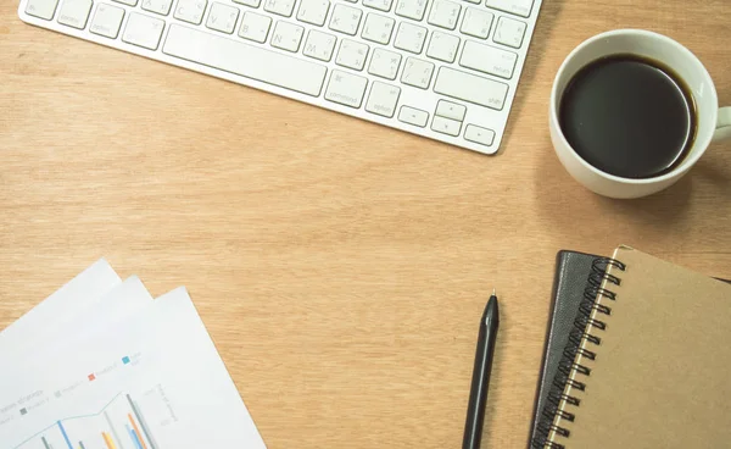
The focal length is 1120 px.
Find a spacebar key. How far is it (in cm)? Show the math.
Pixel: (245, 60)
Opposite edges: (167, 38), (323, 81)
Span in pixels = √((323 − 167)² + (81 − 38)²) = 162 px
True span ≈ 8.9 cm
Depth = focal length × true span / span in pixels = 1120 × 8.9 / 162 = 61.5 cm
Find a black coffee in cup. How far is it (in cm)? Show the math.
Pixel: (629, 116)
Opposite edges: (563, 94), (693, 138)
Span in pixels = √((693 − 563)² + (138 − 94)²) = 137 px
True span ≈ 7.2 cm
Depth = focal length × true span / span in pixels = 1120 × 7.2 / 137 = 58.9 cm
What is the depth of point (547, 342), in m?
0.583
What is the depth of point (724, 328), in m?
0.562
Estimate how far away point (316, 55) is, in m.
0.614
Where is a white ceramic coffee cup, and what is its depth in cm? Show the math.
Pixel: (665, 56)
Opposite edges: (563, 164), (702, 64)
Span in pixels = √((702 − 563)² + (164 − 64)²) = 171 px
True span ≈ 8.7 cm
Depth = focal length × true span / span in pixels = 1120 × 8.7 / 171 = 57.0 cm
